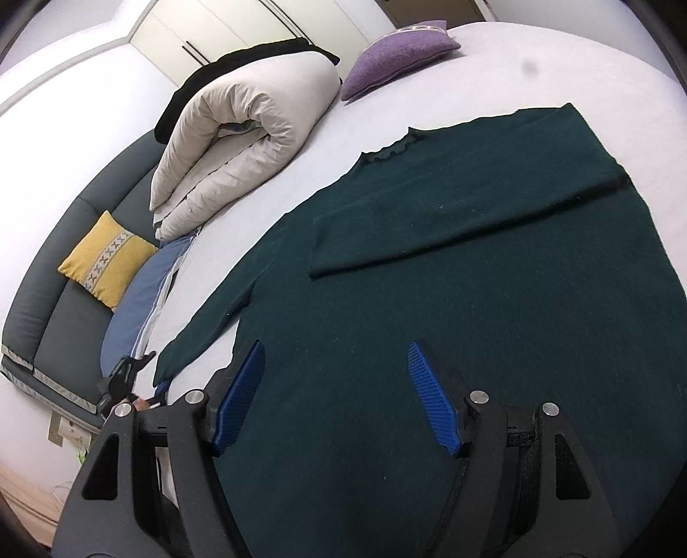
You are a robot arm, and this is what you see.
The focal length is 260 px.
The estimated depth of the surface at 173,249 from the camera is 0.93 m.
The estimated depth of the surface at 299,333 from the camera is 0.26 m.
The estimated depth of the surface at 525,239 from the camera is 0.17 m.
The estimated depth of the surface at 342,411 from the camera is 0.19 m.
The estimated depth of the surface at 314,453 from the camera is 0.18 m.
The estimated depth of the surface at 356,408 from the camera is 0.18 m.
